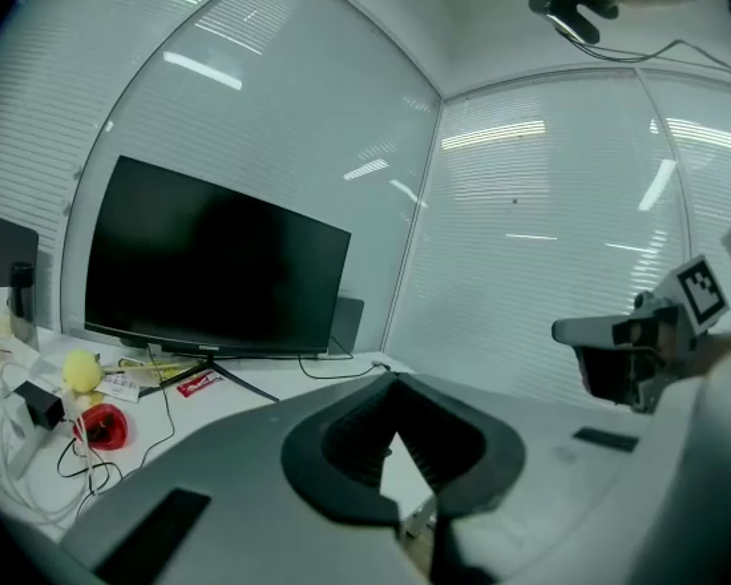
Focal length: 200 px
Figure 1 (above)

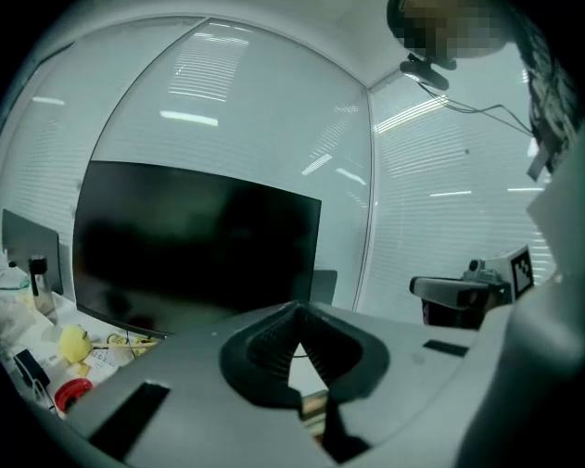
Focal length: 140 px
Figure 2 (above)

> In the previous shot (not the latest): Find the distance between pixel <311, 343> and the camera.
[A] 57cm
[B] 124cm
[A]
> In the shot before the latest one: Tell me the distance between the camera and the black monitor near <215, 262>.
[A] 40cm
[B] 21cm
[A]
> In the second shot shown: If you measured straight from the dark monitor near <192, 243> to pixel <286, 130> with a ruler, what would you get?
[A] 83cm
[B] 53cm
[B]
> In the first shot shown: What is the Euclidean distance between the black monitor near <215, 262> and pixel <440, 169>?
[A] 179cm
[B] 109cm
[B]
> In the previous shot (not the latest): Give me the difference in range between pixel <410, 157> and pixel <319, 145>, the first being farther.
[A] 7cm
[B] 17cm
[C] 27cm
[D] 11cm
[C]
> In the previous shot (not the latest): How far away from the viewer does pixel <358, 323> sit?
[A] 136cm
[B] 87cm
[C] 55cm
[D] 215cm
[B]
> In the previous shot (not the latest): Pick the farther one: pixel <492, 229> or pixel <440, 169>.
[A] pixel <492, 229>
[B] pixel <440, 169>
[B]
